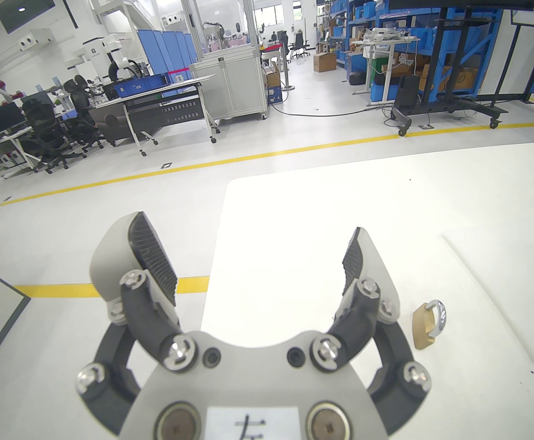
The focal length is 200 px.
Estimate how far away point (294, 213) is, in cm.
39.9
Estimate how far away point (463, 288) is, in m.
0.250
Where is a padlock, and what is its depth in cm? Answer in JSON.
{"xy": [425, 329], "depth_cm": 20.3}
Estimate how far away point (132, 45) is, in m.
3.650
